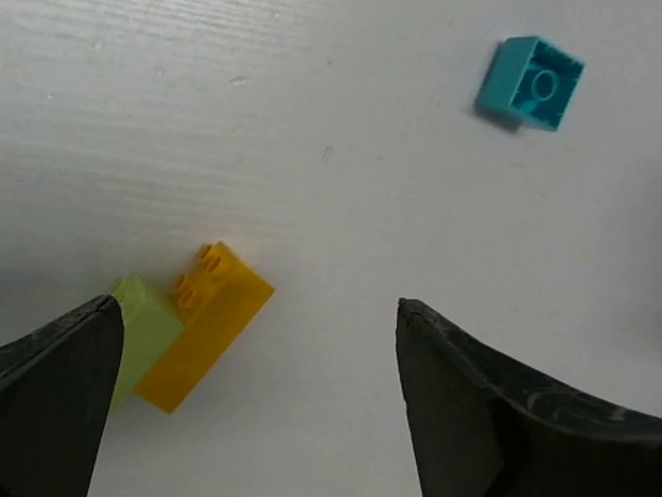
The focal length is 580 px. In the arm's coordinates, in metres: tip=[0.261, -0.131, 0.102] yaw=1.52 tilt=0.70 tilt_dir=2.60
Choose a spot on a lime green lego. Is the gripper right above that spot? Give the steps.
Lime green lego: pixel (153, 324)
Where the gripper would land: (180, 227)
Error right in the picture ≈ -0.018 m
Error up in the picture ≈ -0.029 m
Picture right, in the arm's axes = (cos(yaw), sin(yaw)) = (cos(1.52), sin(1.52)) = (0.051, 0.999)
Picture up, in the arm's axes = (-sin(yaw), cos(yaw)) = (-0.999, 0.051)
Move = error right × picture right + error up × picture up = -0.018 × (0.051, 0.999) + (-0.029) × (-0.999, 0.051) = (0.028, -0.019) m
Target = tip + move = (0.261, -0.131) + (0.028, -0.019) = (0.289, -0.150) m
Length of the move = √(0.028² + (-0.019)²) = 0.034 m
Lined up (within 0.02 m)? 0.034 ≥ 0.02, so no
